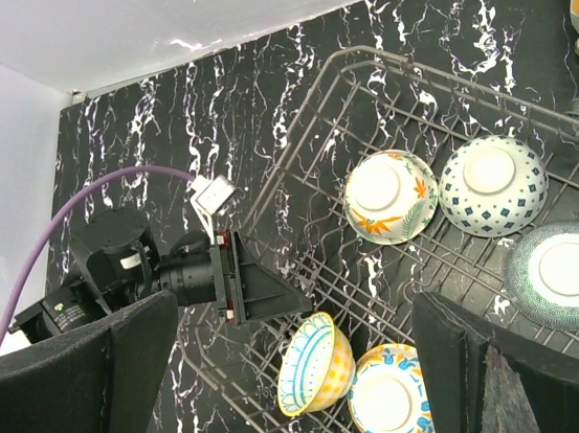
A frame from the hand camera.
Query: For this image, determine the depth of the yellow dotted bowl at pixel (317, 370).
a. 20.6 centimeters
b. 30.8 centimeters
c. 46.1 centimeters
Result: c.
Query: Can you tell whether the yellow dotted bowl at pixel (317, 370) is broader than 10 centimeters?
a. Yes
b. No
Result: b.
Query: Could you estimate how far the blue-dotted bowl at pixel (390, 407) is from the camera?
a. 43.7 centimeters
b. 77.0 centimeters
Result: a.
